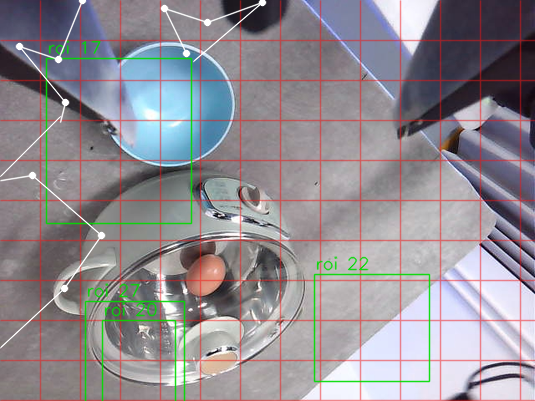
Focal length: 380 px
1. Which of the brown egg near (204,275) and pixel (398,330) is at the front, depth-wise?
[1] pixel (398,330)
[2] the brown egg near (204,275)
2
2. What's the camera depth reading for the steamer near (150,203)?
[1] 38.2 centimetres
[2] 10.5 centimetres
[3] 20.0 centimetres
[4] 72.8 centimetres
1
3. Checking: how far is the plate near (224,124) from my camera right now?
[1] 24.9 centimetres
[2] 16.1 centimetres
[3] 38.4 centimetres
3
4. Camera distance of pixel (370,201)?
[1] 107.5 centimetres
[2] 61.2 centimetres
2
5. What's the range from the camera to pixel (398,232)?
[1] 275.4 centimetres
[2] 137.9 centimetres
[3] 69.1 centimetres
3
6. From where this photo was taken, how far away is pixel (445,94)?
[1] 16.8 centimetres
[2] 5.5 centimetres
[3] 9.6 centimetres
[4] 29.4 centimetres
3
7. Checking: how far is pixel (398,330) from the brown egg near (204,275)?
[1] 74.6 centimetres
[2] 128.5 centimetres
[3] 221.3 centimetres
2
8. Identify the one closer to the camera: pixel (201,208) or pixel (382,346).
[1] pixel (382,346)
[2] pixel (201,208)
2
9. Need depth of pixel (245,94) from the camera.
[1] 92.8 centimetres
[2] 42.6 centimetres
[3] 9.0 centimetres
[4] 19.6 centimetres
2
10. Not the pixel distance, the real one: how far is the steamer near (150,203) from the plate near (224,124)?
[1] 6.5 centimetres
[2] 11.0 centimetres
2
